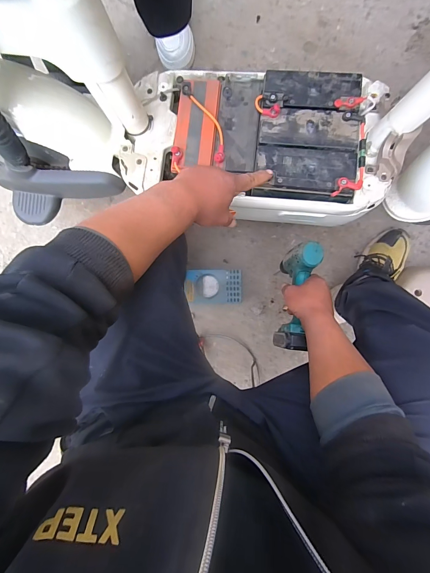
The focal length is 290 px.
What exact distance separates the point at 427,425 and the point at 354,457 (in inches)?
5.03

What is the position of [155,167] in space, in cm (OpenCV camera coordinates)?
(-11.2, -22.2, 54.7)

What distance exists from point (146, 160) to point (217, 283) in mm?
348

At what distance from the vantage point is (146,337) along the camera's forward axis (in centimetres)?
37.1

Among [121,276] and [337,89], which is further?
[337,89]

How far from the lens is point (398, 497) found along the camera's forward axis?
23.1cm

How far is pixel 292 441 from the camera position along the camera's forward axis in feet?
1.27

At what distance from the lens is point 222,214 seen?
40.0cm

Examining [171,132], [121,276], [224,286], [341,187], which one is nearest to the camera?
[121,276]

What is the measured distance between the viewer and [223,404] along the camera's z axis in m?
0.40

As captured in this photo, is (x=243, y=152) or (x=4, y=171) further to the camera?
(x=4, y=171)

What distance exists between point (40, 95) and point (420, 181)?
0.72 meters

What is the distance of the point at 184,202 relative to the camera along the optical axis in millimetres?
337

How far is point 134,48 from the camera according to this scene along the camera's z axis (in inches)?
31.95

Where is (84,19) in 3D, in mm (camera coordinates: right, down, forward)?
(-150, -306, 334)

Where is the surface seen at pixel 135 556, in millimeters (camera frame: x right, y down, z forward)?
(-42, 143, 155)

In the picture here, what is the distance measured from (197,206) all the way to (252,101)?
31.0 centimetres

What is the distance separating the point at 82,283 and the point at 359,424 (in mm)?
309

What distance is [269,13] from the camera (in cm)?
79.6

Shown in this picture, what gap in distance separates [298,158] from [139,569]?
54.8 centimetres

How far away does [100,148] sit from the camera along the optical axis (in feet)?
1.93

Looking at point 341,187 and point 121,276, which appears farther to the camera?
point 341,187

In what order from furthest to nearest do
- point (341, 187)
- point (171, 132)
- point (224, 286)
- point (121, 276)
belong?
point (224, 286) → point (171, 132) → point (341, 187) → point (121, 276)
